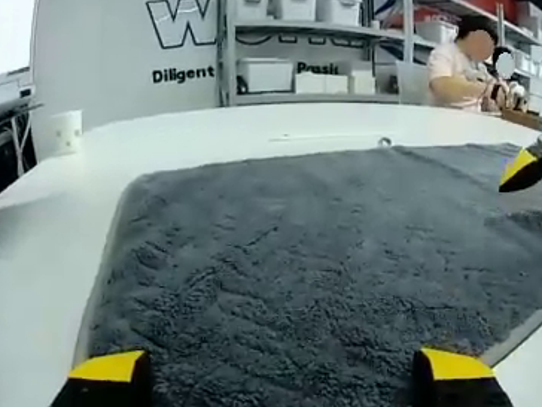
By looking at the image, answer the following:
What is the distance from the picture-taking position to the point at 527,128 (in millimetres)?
925

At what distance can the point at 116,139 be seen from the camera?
63.0cm

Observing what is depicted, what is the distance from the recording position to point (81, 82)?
2118 mm

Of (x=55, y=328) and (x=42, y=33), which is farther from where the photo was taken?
(x=42, y=33)

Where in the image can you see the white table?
(228, 136)

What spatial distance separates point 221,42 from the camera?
2.392 meters

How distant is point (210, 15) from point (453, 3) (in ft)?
7.933

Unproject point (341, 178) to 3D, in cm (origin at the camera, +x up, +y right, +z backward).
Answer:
(2.7, 7.3, -32.3)

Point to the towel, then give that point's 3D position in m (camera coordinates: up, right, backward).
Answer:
(341, 263), at (-0.035, 0.042, -0.183)

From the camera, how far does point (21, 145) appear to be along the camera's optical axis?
1.885m

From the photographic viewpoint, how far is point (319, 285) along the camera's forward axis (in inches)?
6.47

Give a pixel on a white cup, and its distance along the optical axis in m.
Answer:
[63, 134], 0.522 m

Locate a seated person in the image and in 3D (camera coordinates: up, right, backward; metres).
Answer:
(466,69), at (0.740, 1.049, -1.357)

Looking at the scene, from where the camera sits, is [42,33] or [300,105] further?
[42,33]

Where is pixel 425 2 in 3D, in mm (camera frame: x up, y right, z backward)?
(2177, 1619, -2577)

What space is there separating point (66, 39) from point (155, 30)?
0.778 m

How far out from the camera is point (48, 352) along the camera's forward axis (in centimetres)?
11.4

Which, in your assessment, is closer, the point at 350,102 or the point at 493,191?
the point at 493,191

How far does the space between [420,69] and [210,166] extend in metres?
1.784

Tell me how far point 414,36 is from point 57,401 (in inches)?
120.69

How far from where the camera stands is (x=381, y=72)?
2.826 meters
